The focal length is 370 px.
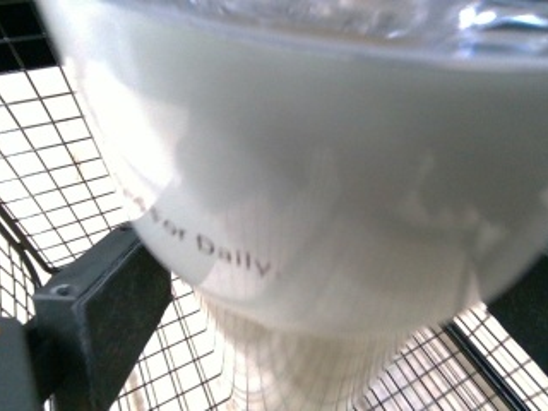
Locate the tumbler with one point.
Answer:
(329, 196)

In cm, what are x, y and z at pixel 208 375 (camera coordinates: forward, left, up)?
(20.5, 3.6, -9.3)

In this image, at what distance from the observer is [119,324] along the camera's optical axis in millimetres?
72

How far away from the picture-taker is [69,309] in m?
0.061

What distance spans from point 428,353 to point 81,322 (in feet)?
0.677

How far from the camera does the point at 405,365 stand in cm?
20.9

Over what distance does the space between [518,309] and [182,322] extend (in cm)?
18.9

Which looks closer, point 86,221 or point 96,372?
point 96,372

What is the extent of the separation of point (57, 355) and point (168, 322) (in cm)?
17.0

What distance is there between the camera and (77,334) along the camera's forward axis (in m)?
0.062

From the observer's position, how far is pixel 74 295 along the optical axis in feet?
0.203

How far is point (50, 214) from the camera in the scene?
0.909ft

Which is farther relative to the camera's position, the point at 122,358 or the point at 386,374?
the point at 386,374

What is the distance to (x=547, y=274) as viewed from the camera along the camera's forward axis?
0.228 ft

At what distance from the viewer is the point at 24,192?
0.290 m

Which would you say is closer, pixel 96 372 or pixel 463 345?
pixel 96 372

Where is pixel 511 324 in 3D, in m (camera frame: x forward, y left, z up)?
(0.079, -0.052, -0.026)
